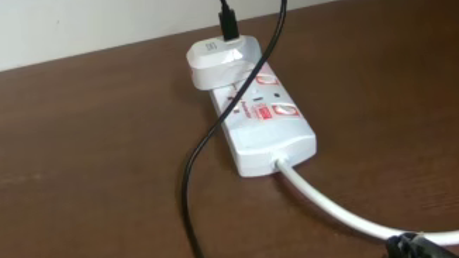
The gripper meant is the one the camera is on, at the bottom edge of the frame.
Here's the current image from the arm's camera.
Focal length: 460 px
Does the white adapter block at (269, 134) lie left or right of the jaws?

Right

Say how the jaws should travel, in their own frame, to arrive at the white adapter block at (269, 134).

Right by 7.6 cm, down by 11.3 cm, forward by 23.9 cm

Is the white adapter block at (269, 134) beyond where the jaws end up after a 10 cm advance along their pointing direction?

Yes

